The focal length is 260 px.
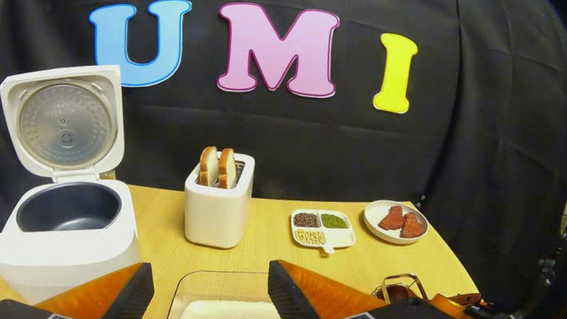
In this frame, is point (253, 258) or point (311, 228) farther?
point (311, 228)

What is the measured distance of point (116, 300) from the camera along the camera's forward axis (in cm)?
8.2

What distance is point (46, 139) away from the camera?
330 mm

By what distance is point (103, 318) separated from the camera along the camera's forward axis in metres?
0.065

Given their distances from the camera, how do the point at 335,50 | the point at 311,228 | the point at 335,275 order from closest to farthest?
the point at 335,275, the point at 311,228, the point at 335,50

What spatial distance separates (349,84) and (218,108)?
40.7 cm

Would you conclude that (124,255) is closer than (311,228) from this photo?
Yes

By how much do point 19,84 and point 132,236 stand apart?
1.209ft

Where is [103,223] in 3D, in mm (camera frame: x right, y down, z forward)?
(-350, 155, 407)

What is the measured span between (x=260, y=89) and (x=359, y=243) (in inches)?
21.18

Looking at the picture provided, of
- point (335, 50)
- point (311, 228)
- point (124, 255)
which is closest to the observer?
point (124, 255)

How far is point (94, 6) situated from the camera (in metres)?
0.503

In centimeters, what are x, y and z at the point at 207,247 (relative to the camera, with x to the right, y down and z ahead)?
(-15.4, 22.0, 51.2)

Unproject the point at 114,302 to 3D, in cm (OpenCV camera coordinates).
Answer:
(-6.8, 7.6, 8.0)

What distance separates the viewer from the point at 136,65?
61.0cm

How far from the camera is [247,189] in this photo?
1.639 ft

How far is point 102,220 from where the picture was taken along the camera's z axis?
408 millimetres

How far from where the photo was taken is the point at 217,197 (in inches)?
17.92

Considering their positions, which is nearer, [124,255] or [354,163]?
[124,255]

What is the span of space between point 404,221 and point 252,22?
762 millimetres

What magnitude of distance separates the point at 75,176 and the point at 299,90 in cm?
63.8

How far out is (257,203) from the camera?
73.0 cm

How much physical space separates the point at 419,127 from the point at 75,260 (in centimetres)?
100.6
